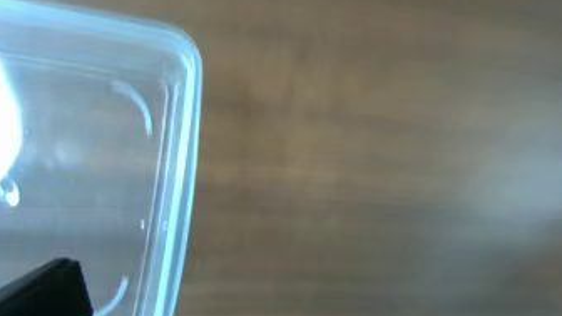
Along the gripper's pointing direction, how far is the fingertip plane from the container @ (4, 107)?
About 0.217 m
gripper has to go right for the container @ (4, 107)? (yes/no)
No
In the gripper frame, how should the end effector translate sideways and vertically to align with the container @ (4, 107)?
Left: 0.206 m, down: 0.078 m
